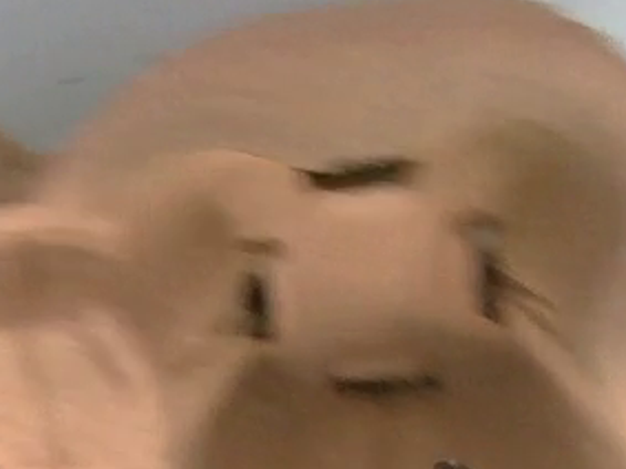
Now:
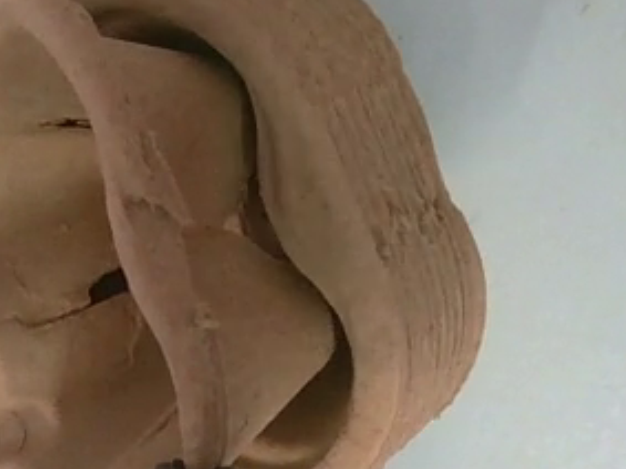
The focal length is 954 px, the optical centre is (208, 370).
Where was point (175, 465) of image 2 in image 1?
moved
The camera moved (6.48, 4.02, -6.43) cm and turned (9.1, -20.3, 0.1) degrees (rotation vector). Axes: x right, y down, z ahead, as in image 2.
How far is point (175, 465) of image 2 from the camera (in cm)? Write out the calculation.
Match in image 1: it moved, so can't triangulate
Depth ≈ 14.2 cm
